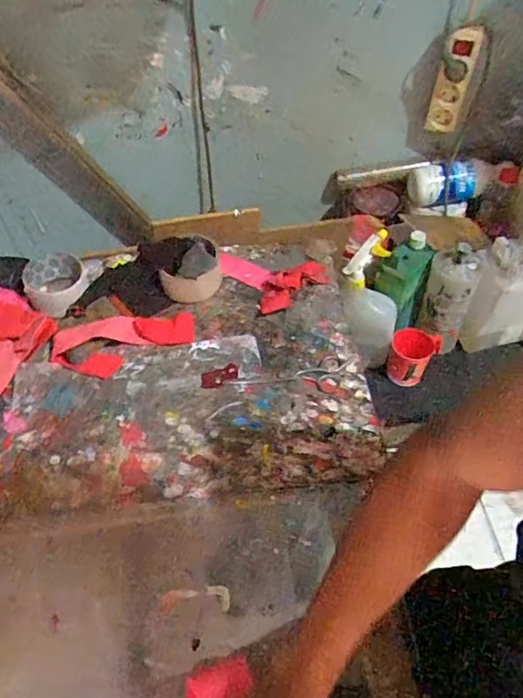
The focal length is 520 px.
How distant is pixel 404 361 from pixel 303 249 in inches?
10.65

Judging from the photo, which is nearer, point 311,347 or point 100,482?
point 100,482

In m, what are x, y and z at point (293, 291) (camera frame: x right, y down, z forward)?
(0.043, -0.078, 0.706)

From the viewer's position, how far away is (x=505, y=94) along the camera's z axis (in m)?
0.880

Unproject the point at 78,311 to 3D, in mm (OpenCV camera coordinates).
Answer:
(-247, -51, 698)

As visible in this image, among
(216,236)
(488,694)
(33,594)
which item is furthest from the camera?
(216,236)

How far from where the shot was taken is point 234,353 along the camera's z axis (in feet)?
2.136

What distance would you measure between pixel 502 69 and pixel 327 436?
0.661m

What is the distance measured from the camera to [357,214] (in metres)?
0.971

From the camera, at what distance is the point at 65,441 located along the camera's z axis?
602 millimetres

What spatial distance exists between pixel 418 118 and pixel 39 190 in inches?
28.72

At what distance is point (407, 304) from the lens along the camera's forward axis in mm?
873

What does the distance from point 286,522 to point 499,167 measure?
728 millimetres

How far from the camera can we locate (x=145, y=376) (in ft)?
2.142

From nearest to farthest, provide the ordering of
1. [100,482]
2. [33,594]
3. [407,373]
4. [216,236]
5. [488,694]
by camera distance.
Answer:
[488,694] < [33,594] < [100,482] < [216,236] < [407,373]

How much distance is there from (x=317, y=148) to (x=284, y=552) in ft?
2.490

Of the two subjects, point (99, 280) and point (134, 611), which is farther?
point (99, 280)

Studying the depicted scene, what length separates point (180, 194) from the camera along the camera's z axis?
1077 millimetres

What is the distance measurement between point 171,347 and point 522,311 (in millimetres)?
581

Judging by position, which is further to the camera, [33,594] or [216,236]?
[216,236]

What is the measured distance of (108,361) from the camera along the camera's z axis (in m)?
0.671

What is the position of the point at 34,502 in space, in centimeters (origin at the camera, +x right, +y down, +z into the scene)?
(-24.4, 16.5, 55.8)

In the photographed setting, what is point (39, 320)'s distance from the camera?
66.8 cm
